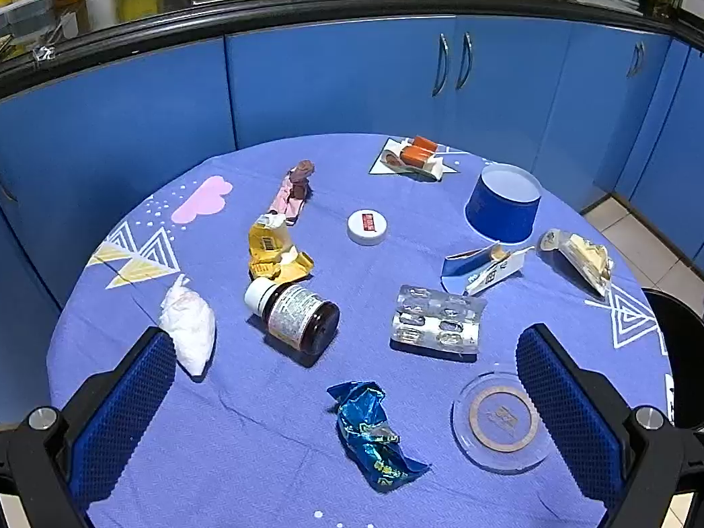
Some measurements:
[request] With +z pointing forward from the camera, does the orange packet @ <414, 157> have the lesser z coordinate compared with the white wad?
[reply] No.
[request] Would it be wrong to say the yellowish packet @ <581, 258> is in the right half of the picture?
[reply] No.
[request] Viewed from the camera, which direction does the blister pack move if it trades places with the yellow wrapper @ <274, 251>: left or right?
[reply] Left.
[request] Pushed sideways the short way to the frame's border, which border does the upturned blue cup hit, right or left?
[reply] Right.
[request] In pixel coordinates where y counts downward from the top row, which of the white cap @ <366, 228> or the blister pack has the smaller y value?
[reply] The white cap.
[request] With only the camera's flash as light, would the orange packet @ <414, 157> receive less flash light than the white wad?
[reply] Yes.
